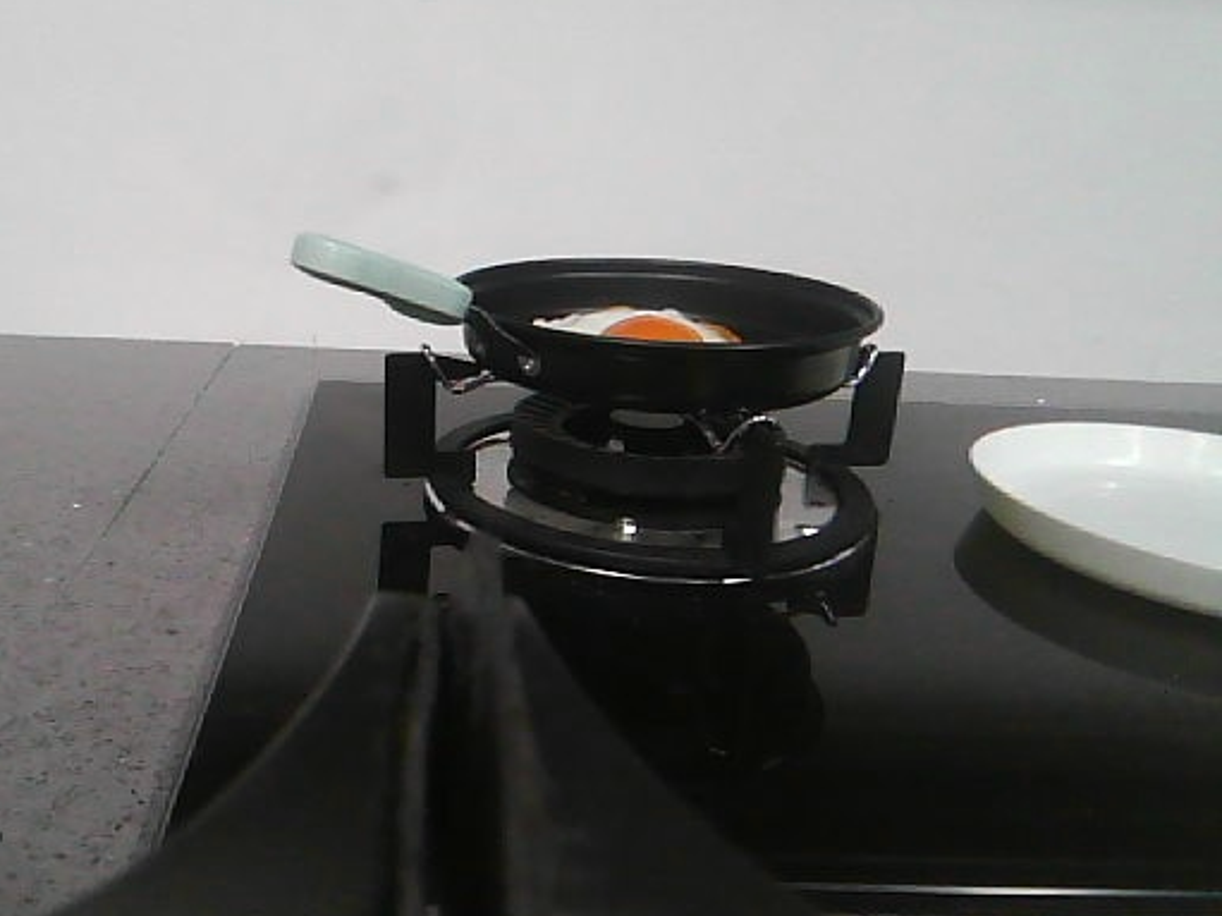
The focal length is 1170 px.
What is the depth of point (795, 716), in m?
0.328
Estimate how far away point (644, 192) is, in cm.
72.2
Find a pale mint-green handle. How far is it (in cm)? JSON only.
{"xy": [417, 290], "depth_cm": 37.3}
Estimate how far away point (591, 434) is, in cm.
46.2
